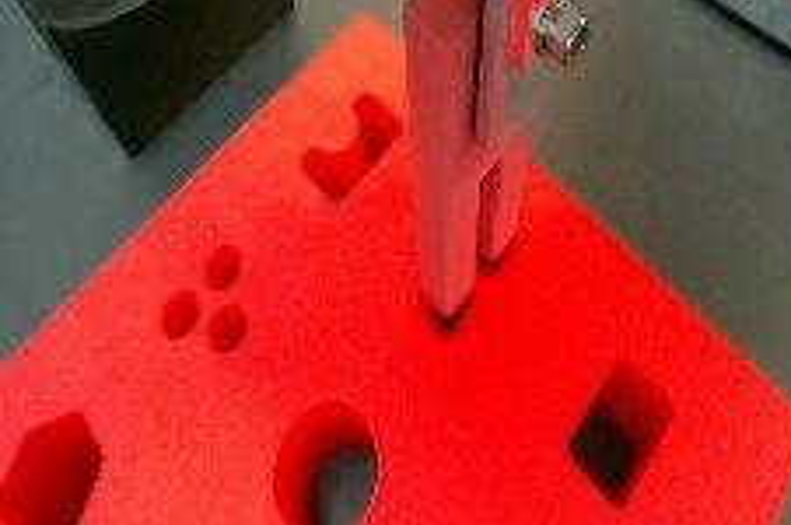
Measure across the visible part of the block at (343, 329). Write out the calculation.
Physical span ~ 25.1 cm
Edges: (43, 329), (708, 329)
Apparent span = 708 - 43 = 665 px
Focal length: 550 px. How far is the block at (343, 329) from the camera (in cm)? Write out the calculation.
Distance = focal length * physical span / apparent span = 550 * 25.1 / 665 = 20.8 cm
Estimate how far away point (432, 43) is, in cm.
12.2
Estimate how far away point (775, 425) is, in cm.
18.6
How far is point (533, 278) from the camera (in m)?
0.211
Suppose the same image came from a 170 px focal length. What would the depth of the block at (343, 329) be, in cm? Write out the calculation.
Distance = focal length * physical span / apparent span = 170 * 25.1 / 665 = 6.4 cm
